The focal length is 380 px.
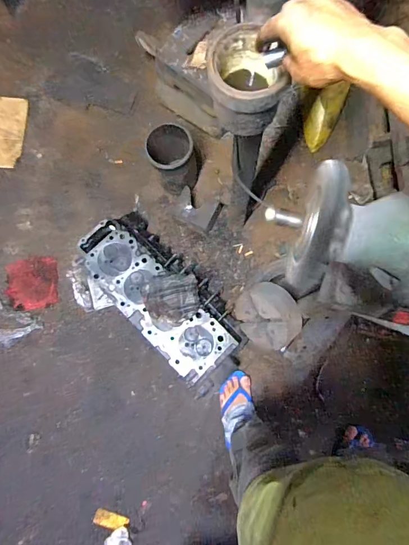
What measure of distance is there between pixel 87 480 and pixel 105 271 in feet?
2.423

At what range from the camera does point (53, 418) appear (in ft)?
4.459

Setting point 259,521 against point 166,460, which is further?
point 166,460

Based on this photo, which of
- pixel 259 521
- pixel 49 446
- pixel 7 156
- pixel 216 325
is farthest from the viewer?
pixel 7 156

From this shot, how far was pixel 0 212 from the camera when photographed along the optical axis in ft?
4.822

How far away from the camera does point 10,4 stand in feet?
5.366

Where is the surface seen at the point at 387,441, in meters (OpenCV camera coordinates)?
(0.641, 0.590, 1.311)

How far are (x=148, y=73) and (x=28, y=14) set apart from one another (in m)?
0.646

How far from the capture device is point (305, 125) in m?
1.448

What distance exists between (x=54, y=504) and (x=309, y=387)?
38.48 inches

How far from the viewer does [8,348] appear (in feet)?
4.575

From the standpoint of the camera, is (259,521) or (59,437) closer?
(259,521)

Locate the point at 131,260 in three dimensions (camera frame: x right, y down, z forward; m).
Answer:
(-0.242, -0.038, 1.246)

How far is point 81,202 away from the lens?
59.74 inches

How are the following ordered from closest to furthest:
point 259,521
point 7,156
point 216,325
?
1. point 259,521
2. point 216,325
3. point 7,156

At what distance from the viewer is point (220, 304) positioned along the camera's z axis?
1304 mm

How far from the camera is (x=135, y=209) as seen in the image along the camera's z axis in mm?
1458

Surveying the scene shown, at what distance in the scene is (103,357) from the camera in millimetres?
1382

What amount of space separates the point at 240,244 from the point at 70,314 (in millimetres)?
683

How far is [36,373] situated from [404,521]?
1.326 meters

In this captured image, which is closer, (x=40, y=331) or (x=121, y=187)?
(x=40, y=331)

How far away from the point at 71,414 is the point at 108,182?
2.986 ft

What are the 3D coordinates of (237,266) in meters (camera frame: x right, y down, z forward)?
(0.123, -0.022, 1.405)
